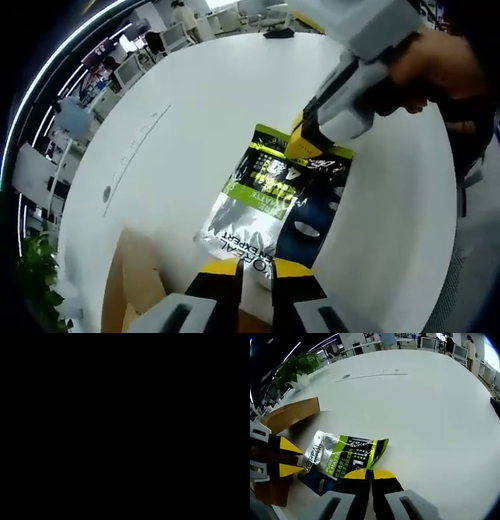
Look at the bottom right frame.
estimated 3D distance, the box seen at 293,415 to the table seen at 427,402: 285 millimeters.
the sachet seen at 342,456 camera range: 139 millimeters.
far object the box seen at 293,415 vs point 356,473: The box seen at 293,415.
camera depth of the table seen at 427,402: 176 millimeters.
point 333,394 range from camera: 279 millimeters.
direct distance the sachet seen at 342,456–point 348,350: 3724 millimeters.
distance from camera to point 348,350: 2446 millimeters.
